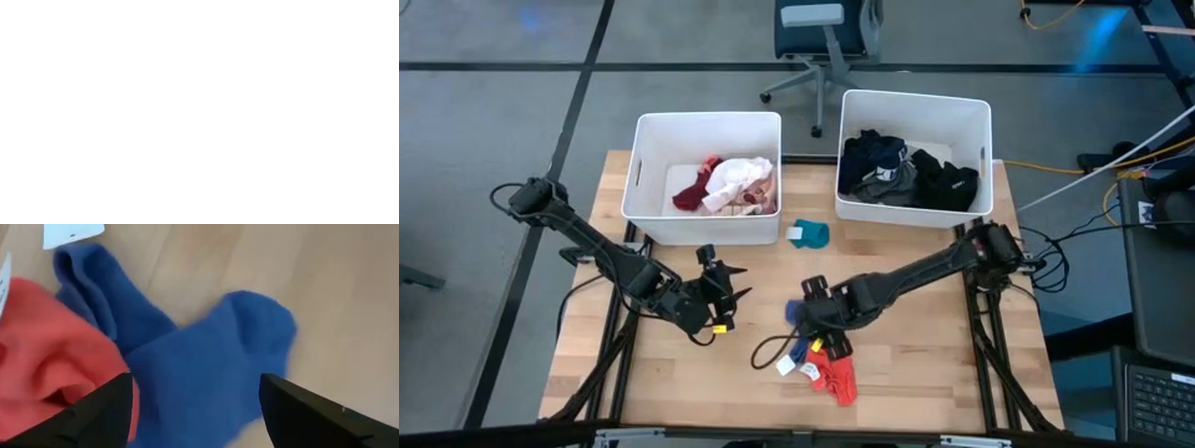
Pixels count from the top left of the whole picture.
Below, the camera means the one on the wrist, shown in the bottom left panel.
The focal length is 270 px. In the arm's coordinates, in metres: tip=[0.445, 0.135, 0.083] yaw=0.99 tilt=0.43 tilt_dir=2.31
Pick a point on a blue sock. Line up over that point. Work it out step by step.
Blue sock: at (198, 386)
Going straight down, the gripper lands at: (177, 378)
Gap right in the picture ≈ 0.013 m
Gap up in the picture ≈ -0.006 m
Picture right, in the arm's axes = (cos(yaw), sin(yaw)) = (cos(0.99), sin(0.99)) = (0.549, 0.836)
Picture up, in the arm's axes = (-sin(yaw), cos(yaw)) = (-0.836, 0.549)
Move = gap right × picture right + gap up × picture up = 0.013 × (0.549, 0.836) + (-0.006) × (-0.836, 0.549) = (0.012, 0.008) m
Goal = tip + move = (0.445, 0.135) + (0.012, 0.008) = (0.457, 0.143) m
Distance to move = √(0.012² + 0.008²) = 0.014 m
Lined up before moving (within 0.02 m)? 0.014 < 0.02, so yes
